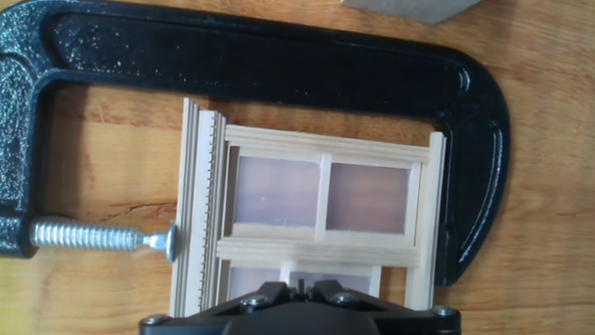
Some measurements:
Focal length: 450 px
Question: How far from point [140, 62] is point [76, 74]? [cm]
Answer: approx 3.2 centimeters

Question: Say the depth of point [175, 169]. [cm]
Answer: Maybe 26.2 centimeters.

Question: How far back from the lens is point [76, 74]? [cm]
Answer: The camera is 23.6 centimeters from point [76, 74].

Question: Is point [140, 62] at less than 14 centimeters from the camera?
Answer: No

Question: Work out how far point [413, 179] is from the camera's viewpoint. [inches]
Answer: It's 10.6 inches away.

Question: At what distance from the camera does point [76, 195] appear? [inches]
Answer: Approximately 10.1 inches.

